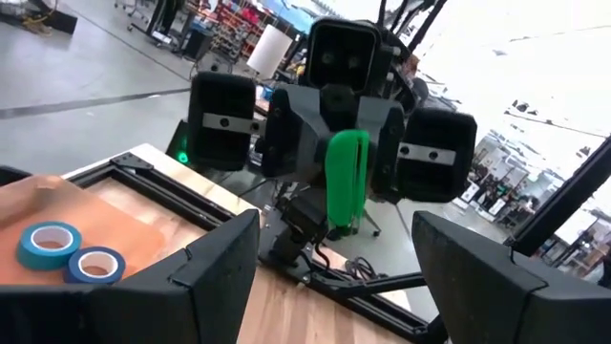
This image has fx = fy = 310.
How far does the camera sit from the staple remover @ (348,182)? 12.3 cm from the camera.
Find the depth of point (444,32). It's roughly 470.3 cm from the lens.
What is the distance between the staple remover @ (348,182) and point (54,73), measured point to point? The distance is about 338.0 cm.
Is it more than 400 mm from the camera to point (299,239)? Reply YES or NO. YES
